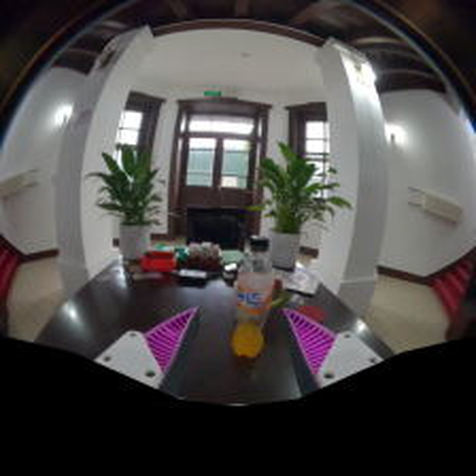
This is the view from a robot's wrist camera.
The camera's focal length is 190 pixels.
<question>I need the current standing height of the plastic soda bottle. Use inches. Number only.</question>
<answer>9.4</answer>
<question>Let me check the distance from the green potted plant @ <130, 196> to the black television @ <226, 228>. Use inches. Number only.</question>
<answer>27.2</answer>
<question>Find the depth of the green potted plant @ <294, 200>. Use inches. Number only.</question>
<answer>32.6</answer>
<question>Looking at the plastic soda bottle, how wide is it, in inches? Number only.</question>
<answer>2.3</answer>
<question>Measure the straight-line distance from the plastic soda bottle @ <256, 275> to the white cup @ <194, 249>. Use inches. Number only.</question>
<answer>21.5</answer>
